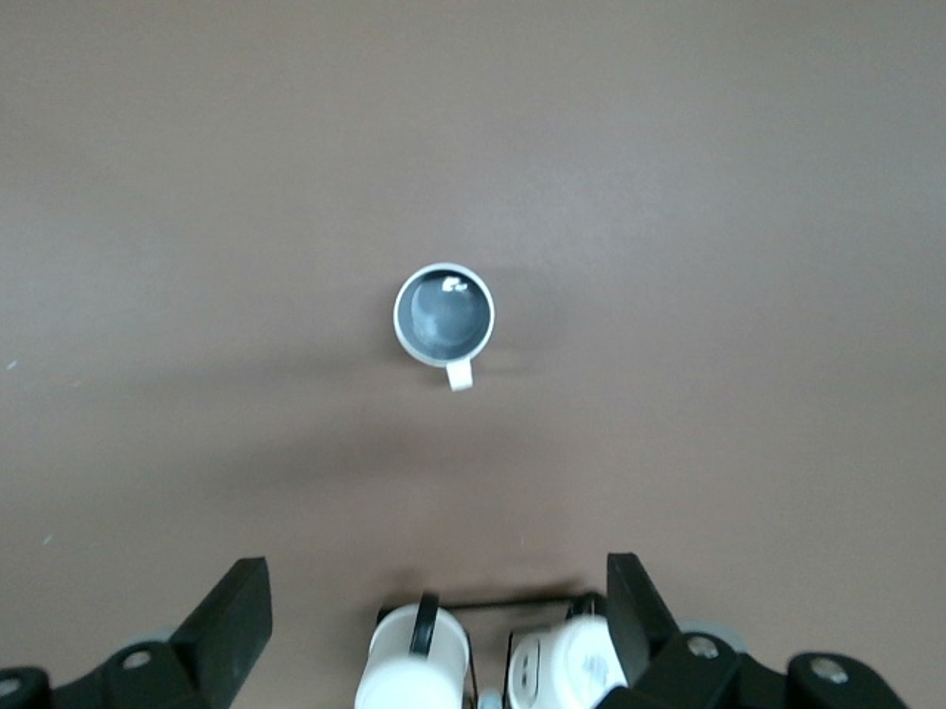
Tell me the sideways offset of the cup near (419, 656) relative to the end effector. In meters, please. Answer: 0.034 meters left
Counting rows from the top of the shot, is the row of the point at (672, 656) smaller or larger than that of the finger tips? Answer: larger
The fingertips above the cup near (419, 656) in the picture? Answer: yes
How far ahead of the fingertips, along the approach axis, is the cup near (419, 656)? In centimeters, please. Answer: 28.2 centimeters
